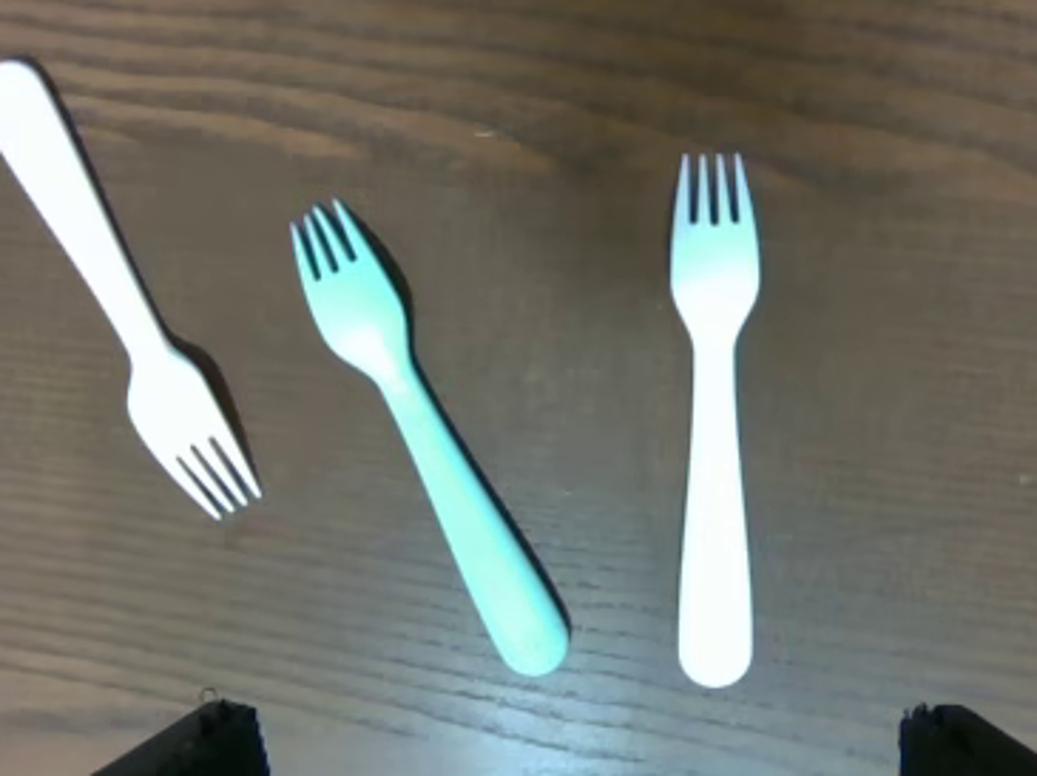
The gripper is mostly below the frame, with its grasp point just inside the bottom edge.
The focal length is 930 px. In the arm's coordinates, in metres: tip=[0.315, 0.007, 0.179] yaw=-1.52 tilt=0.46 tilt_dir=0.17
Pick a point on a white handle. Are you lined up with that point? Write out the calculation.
White handle: pixel (18, 109)
Where the gripper would land: (606, 535)
Offset right in the image ≈ -0.189 m
Offset up in the image ≈ 0.132 m
Image right, in the arm's axes = (cos(yaw), sin(yaw)) = (cos(-1.52), sin(-1.52)) = (0.051, -0.999)
Image up, in the arm's axes = (-sin(yaw), cos(yaw)) = (0.999, 0.051)
Move = offset right · image right + offset up · image up = -0.189 · (0.051, -0.999) + 0.132 · (0.999, 0.051) = (0.122, 0.196) m
New position = tip + move = (0.315, 0.007) + (0.122, 0.196) = (0.437, 0.203) m
Distance to move = √(0.122² + 0.196²) = 0.231 m
Lined up (within 0.02 m)? 0.231 ≥ 0.02, so no
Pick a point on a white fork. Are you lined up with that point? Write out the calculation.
White fork: pixel (177, 413)
Where the gripper would land: (606, 535)
Offset right in the image ≈ -0.133 m
Offset up in the image ≈ 0.036 m
Image right, in the arm's axes = (cos(yaw), sin(yaw)) = (cos(-1.52), sin(-1.52)) = (0.051, -0.999)
Image up, in the arm's axes = (-sin(yaw), cos(yaw)) = (0.999, 0.051)
Move = offset right · image right + offset up · image up = -0.133 · (0.051, -0.999) + 0.036 · (0.999, 0.051) = (0.029, 0.135) m
New position = tip + move = (0.315, 0.007) + (0.029, 0.135) = (0.344, 0.142) m
Distance to move = √(0.029² + 0.135²) = 0.138 m
Lined up (within 0.02 m)? 0.138 ≥ 0.02, so no
